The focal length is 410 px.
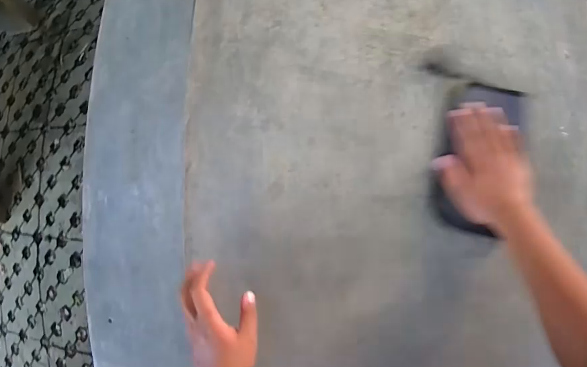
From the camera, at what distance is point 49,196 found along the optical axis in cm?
144.0

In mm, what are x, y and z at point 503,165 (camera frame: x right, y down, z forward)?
(276, -21, 496)

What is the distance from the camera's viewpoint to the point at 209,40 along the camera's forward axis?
61.8 centimetres

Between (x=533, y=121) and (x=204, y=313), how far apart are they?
512 millimetres

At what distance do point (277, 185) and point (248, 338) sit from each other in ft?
0.688

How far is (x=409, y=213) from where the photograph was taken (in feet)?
1.738

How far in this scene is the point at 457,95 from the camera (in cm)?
54.3

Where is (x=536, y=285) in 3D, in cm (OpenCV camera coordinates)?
(26.4, 12.1, 39.4)

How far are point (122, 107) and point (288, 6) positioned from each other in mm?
526

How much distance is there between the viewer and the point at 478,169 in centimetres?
50.2

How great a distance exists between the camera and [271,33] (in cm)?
60.3

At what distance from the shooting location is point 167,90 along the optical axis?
916mm

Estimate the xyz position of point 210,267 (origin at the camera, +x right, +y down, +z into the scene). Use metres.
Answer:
(-0.102, 0.101, 0.487)

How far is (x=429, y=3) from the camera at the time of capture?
57.2 cm

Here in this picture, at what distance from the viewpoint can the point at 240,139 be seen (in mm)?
584
